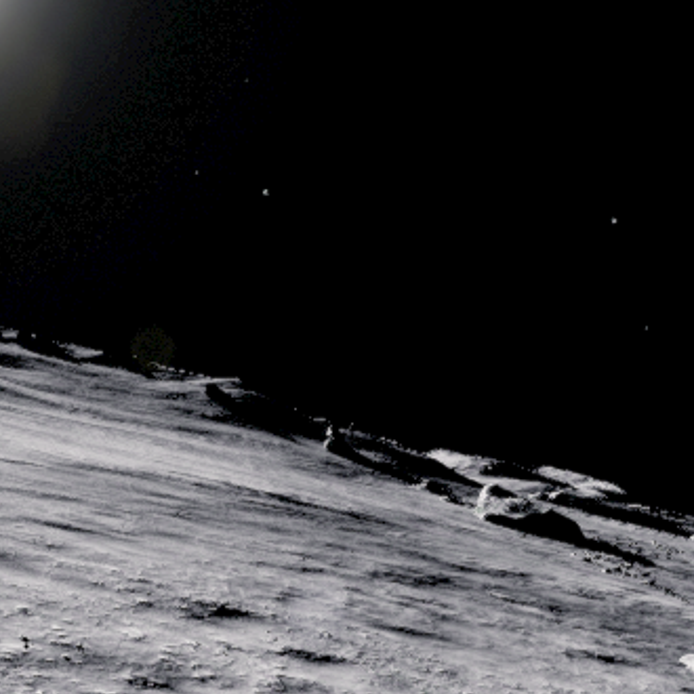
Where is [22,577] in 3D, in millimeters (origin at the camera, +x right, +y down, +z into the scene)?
(-2674, 1904, 4965)

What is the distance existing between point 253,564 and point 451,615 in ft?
9.18

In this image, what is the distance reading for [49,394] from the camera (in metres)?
62.2

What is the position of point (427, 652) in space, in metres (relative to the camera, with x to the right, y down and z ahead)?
(0.79, 3.03, 6.43)

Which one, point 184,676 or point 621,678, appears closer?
point 184,676

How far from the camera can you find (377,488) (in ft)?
160

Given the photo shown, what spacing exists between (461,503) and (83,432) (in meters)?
33.9

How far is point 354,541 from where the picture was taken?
15.4 meters

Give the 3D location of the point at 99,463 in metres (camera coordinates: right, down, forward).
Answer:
(-6.85, 3.28, 17.55)

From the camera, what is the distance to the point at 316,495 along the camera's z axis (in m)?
26.3

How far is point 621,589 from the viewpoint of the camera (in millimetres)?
20373

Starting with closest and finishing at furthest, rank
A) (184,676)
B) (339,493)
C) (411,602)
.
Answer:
(184,676), (411,602), (339,493)

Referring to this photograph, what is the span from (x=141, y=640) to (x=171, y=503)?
9.53 metres

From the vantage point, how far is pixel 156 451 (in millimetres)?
27396

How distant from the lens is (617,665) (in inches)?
345

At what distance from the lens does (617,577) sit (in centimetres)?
2433

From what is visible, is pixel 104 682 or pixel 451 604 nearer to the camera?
pixel 104 682

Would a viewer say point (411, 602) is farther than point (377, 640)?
Yes

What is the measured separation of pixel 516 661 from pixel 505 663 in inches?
12.9

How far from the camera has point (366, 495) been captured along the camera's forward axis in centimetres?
3661

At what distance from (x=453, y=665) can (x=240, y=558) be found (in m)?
3.82

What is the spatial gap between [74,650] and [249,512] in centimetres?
1223

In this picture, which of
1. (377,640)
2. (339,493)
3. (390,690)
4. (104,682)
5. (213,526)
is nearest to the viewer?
(104,682)
